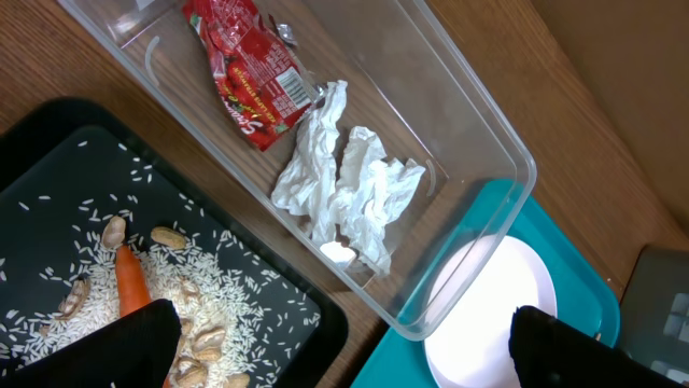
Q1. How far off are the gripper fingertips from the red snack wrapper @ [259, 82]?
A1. 23.4 centimeters

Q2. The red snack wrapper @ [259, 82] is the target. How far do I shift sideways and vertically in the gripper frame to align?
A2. Left by 6.9 centimeters, then up by 3.0 centimeters

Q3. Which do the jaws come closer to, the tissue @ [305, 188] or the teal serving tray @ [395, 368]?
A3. The tissue

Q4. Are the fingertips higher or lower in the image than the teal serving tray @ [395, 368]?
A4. Higher

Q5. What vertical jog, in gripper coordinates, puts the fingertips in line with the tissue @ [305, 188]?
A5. Down by 5.3 centimeters

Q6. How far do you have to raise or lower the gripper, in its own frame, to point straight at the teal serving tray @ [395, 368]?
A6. Down by 23.7 centimeters

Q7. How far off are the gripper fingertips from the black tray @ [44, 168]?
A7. 26.4 centimeters

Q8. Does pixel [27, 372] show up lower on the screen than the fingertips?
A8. Yes

